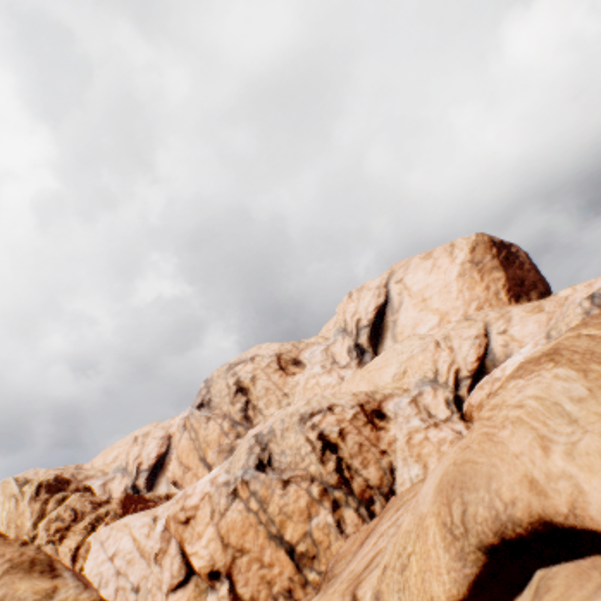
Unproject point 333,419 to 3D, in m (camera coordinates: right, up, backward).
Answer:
(2.79, -10.04, -45.10)

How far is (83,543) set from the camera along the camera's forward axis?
6320 cm

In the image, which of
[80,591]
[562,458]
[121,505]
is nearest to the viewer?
[562,458]

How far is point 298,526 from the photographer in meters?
40.5

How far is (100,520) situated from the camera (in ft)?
220

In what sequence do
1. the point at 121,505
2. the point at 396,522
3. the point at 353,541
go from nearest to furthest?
the point at 396,522 < the point at 353,541 < the point at 121,505

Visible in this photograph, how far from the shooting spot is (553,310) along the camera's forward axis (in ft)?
154

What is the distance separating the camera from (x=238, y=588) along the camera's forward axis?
135ft

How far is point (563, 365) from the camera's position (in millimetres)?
9249

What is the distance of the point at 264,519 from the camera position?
137 ft

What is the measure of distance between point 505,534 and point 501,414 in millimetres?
2047

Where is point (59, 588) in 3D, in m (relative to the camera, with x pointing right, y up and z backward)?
(-9.72, -11.72, -21.86)

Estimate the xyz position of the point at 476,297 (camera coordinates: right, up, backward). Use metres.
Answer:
(24.04, 0.15, -74.52)

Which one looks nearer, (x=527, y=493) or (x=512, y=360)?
(x=527, y=493)

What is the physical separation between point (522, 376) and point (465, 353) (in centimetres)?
3978

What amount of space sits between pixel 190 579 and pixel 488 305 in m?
50.0

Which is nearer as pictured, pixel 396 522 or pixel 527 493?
pixel 527 493

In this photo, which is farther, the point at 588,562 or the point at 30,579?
the point at 30,579

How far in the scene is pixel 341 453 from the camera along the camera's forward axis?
1706 inches

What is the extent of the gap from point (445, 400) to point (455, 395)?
99 centimetres

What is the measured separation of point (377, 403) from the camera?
47.9m

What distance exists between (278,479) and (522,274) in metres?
51.0

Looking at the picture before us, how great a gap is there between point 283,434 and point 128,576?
93.2 ft
